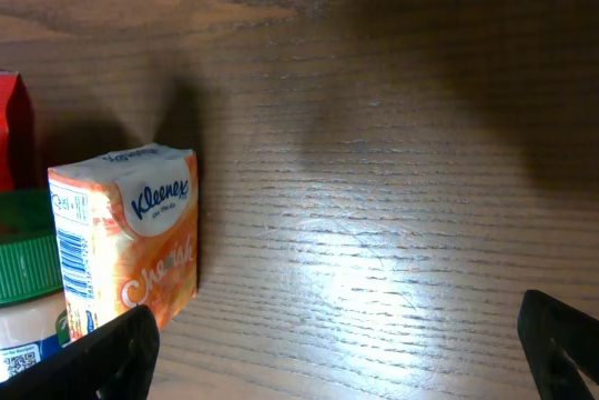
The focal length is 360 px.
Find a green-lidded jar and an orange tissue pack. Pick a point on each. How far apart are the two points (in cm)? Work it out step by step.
Green-lidded jar: at (22, 318), depth ~ 13.2 cm
Orange tissue pack: at (123, 193), depth ~ 11.7 cm
Offset in the image plane ~ 6.5 cm
Depth offset = 13.2 - 11.7 = 1.5 cm
Straight-line distance = sqrt(offset in the image plane**2 + depth offset**2) = sqrt(6.5**2 + 1.5**2) = 6.7 cm
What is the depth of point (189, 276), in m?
0.164
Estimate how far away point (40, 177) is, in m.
0.182
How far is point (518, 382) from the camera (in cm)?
15.0
